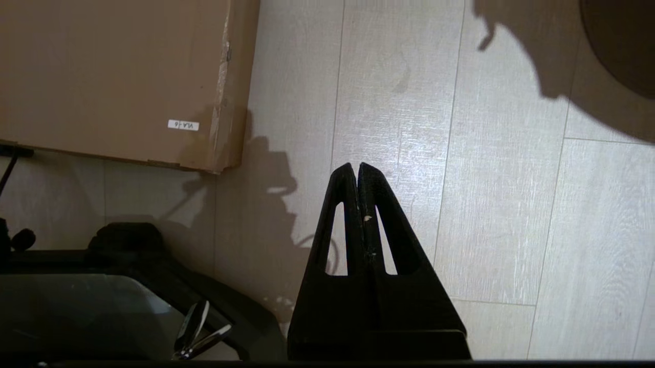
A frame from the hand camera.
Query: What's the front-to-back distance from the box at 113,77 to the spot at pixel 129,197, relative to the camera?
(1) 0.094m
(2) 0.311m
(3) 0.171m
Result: 3
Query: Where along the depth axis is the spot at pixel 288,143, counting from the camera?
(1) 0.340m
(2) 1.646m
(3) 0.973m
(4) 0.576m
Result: 4
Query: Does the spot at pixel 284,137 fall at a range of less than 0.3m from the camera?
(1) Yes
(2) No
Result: 2
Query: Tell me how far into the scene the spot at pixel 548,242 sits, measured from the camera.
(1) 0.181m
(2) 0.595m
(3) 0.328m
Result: 2
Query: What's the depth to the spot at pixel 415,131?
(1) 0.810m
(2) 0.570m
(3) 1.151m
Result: 2
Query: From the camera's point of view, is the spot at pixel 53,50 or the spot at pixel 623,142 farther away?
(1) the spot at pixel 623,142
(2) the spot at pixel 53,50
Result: 1
